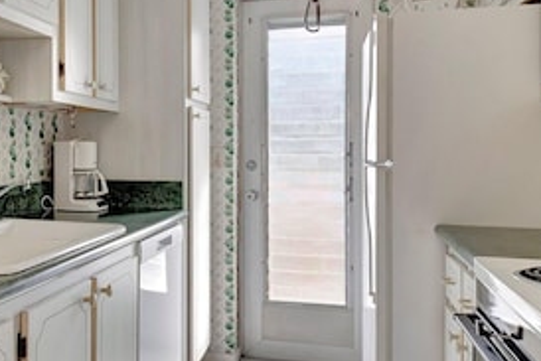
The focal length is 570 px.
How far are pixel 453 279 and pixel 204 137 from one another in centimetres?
148

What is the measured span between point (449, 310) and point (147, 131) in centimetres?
150

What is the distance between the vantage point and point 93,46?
2.41 meters

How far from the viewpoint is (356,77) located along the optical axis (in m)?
3.25

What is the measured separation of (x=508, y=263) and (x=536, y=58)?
0.94 meters

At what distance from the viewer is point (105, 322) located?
178 centimetres

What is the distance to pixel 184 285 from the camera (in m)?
2.83

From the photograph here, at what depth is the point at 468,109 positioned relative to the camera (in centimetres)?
226

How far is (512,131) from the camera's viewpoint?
2.25 meters

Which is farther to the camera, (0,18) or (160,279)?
(160,279)

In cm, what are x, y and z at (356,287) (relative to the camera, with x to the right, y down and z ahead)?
(45, 60, 339)

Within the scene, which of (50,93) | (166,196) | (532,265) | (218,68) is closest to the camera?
(532,265)

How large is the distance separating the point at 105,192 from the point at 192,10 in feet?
3.36

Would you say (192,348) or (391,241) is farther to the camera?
(192,348)

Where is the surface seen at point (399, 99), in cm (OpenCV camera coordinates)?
(46, -31, 227)

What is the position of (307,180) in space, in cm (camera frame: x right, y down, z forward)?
(18, -1, 336)

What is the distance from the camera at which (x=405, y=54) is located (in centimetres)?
226

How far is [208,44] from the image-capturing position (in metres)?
3.20

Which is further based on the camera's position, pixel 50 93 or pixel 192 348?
pixel 192 348

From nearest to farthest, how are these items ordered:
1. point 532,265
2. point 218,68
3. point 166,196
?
point 532,265
point 166,196
point 218,68

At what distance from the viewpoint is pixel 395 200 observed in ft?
7.47

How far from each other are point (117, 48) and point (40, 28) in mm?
765

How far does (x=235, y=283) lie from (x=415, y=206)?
1.39m
